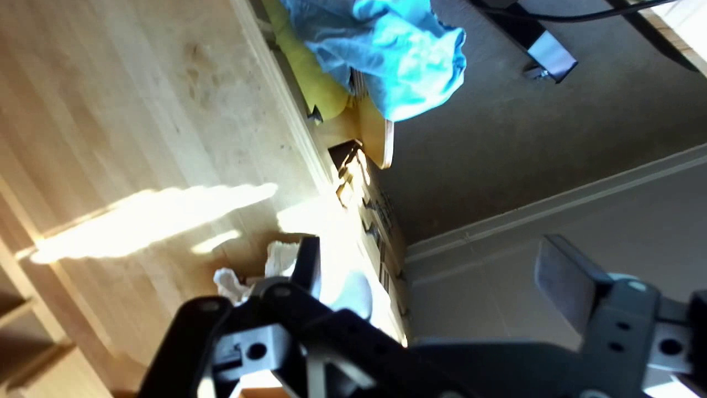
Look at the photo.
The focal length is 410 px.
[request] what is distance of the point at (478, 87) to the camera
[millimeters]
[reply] 1340 millimeters
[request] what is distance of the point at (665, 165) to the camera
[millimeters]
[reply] 1303 millimeters
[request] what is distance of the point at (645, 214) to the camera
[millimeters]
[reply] 1119 millimeters
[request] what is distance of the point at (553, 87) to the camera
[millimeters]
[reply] 1321 millimeters
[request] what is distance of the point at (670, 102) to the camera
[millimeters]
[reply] 1309 millimeters
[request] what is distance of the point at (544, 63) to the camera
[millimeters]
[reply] 1250 millimeters
